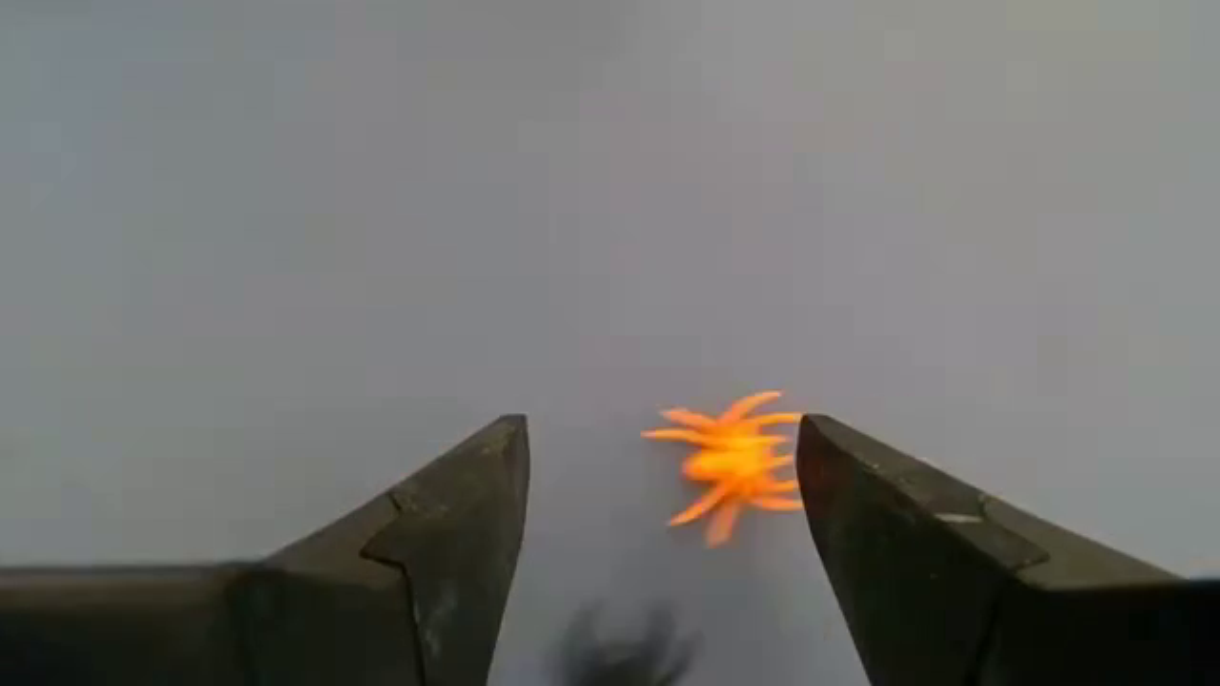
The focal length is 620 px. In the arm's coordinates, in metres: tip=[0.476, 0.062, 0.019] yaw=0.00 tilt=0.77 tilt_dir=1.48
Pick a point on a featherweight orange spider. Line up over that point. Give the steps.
Featherweight orange spider: at (734, 460)
Where the gripper would land: (649, 468)
Offset right in the image ≈ 0.018 m
Offset up in the image ≈ 0.002 m
Image right, in the arm's axes = (cos(yaw), sin(yaw)) = (cos(0.00), sin(0.00)) = (1.000, 0.000)
Image up, in the arm's axes = (-sin(yaw), cos(yaw)) = (0.000, 1.000)
Move = offset right × image right + offset up × image up = 0.018 × (1.000, 0.000) + 0.002 × (0.000, 1.000) = (0.018, 0.002) m
New position = tip + move = (0.476, 0.062) + (0.018, 0.002) = (0.494, 0.064) m
Distance to move = √(0.018² + 0.002²) = 0.018 m
Already lined up (within 0.02 m)? 0.018 < 0.02, so yes
